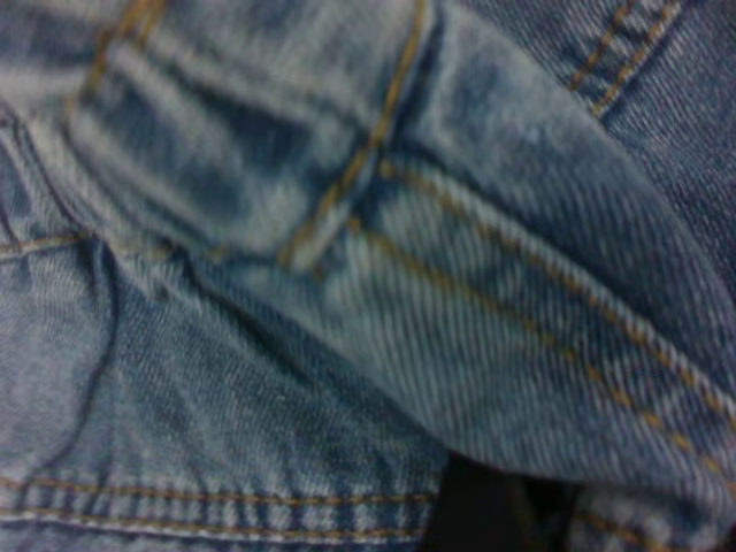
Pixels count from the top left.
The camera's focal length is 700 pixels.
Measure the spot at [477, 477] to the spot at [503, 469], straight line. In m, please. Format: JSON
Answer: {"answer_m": 0.004}
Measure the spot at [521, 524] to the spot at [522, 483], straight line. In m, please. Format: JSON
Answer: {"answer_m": 0.011}
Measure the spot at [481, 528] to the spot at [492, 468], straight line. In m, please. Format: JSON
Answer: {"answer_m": 0.014}
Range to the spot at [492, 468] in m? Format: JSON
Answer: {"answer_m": 0.099}
